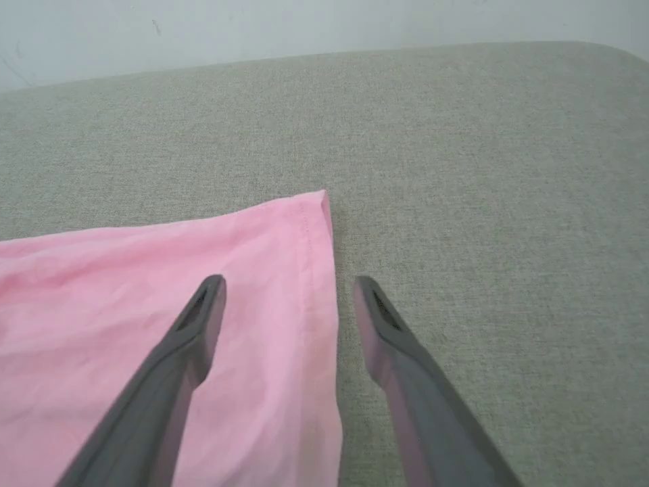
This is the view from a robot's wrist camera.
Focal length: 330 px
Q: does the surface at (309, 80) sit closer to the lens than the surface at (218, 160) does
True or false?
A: False
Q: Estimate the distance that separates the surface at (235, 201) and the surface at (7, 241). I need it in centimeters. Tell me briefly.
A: I'd say 13.7 centimeters.
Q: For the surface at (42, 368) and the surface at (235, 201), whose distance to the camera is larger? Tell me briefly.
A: The surface at (235, 201) lies farther out.
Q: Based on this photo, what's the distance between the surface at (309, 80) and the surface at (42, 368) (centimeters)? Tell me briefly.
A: I'd say 28.7 centimeters.
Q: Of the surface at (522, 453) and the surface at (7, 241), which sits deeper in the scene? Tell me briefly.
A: The more distant is the surface at (7, 241).
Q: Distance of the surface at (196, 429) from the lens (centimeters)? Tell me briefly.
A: Its depth is about 12.4 centimeters.
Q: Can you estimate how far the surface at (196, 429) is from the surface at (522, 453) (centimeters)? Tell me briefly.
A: Close to 13.1 centimeters.
